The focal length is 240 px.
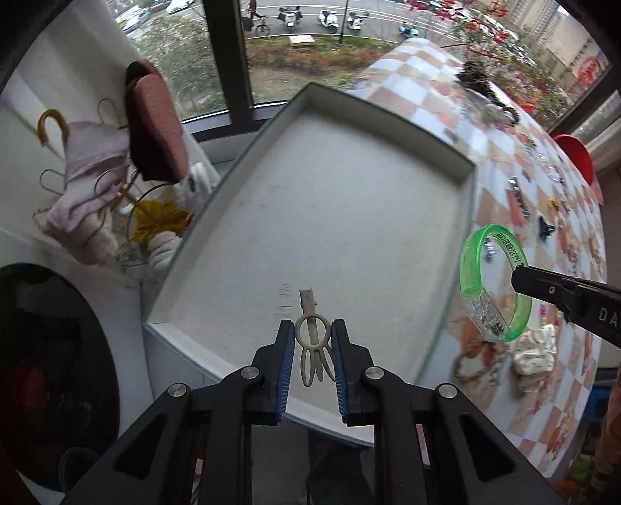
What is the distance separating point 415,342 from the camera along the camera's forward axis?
0.633ft

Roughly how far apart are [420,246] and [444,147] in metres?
0.119

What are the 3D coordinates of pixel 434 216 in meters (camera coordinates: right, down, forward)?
(0.126, -0.050, 0.222)

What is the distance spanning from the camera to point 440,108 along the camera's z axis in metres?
0.274

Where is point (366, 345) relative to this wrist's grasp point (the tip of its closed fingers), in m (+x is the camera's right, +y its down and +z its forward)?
(0.045, 0.033, 0.059)

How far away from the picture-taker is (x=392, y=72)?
285mm

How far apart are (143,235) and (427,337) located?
2.903 feet

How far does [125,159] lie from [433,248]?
0.540 metres

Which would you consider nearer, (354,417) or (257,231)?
(354,417)

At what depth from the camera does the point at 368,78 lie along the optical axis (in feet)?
0.909

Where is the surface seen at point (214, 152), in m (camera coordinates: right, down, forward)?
(-0.385, -0.438, 0.805)

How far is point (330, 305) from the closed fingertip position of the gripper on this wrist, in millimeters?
65

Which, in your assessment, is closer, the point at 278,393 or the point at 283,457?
the point at 278,393

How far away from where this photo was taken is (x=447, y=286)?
0.598ft

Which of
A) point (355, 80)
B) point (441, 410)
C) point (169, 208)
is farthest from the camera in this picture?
point (169, 208)

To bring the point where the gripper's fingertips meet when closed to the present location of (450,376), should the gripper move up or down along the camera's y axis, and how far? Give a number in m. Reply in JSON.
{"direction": "down", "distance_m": 0.076}

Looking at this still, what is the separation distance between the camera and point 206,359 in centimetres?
16.7

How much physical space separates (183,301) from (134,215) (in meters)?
0.760

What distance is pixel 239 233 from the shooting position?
0.670ft

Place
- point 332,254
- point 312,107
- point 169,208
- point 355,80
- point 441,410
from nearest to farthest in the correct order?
point 441,410, point 332,254, point 312,107, point 355,80, point 169,208

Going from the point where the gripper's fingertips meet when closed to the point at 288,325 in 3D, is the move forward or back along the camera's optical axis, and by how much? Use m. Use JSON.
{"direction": "back", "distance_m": 0.018}

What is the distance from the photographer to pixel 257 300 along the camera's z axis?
0.630 feet

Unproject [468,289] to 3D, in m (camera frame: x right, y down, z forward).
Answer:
(0.087, 0.014, 0.114)

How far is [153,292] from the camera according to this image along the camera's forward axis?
711 mm

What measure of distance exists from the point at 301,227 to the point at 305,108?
0.153 meters

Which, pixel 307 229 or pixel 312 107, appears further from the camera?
pixel 312 107

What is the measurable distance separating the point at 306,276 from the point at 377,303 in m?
0.065
